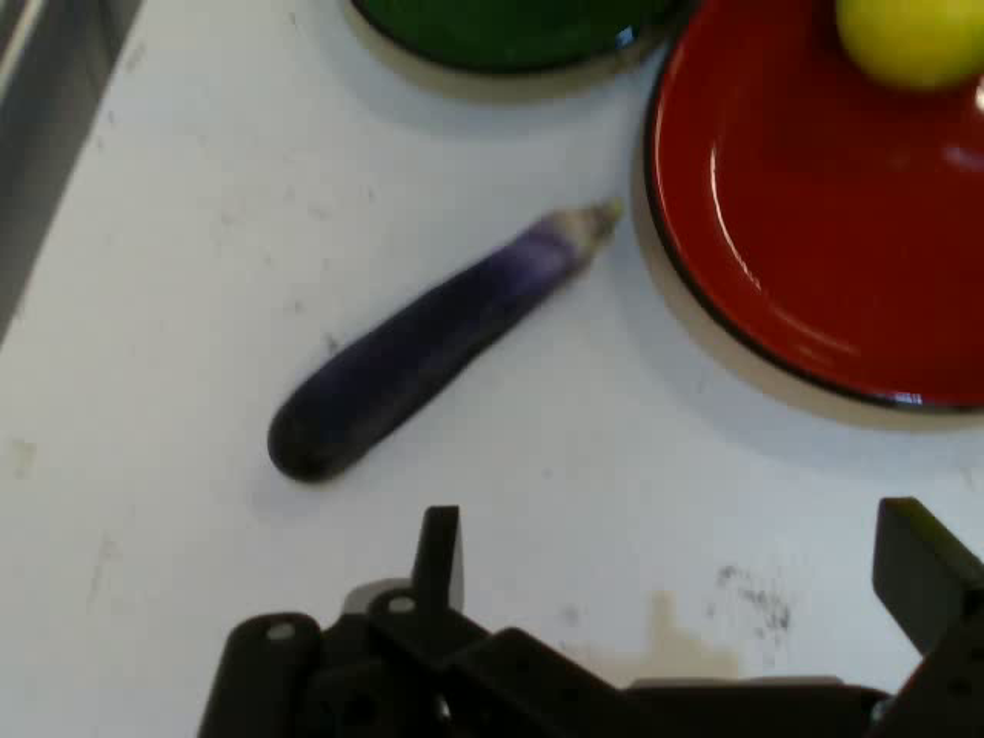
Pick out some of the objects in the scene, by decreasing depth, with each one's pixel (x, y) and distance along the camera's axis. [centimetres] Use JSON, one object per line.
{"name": "red plate", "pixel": [831, 219], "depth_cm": 43.7}
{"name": "purple eggplant", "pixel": [378, 382], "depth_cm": 42.9}
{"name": "yellow fruit", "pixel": [921, 45], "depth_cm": 39.7}

